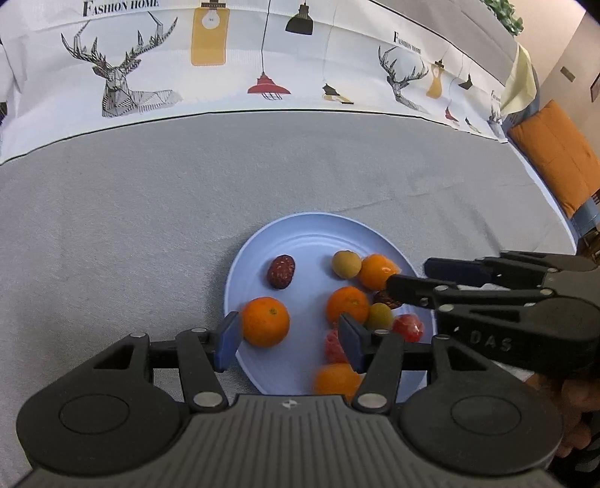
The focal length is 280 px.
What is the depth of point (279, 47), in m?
0.420
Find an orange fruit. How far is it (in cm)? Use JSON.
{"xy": [265, 317], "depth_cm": 19.8}
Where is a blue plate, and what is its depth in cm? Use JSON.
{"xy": [311, 238], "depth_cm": 27.9}
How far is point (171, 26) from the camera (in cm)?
31.0
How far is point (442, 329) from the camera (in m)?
0.118
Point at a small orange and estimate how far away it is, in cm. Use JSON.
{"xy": [378, 268], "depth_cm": 25.8}
